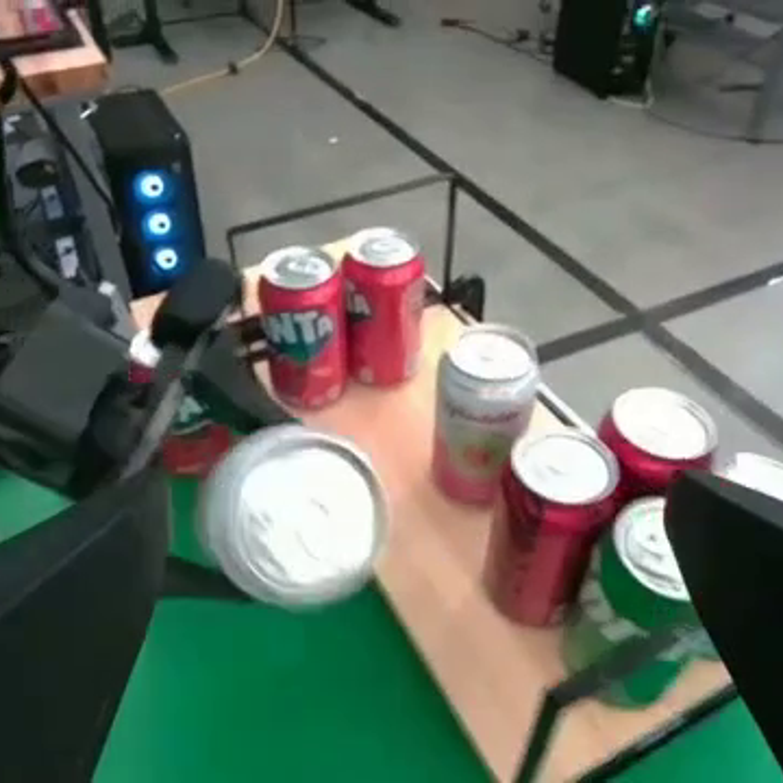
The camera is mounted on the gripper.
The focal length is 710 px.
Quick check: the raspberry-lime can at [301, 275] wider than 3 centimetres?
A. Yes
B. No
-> A
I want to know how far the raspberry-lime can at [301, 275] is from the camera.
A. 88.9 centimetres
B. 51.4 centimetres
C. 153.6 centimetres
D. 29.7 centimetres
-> B
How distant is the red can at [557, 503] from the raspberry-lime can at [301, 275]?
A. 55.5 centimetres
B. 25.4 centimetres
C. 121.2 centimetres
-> B
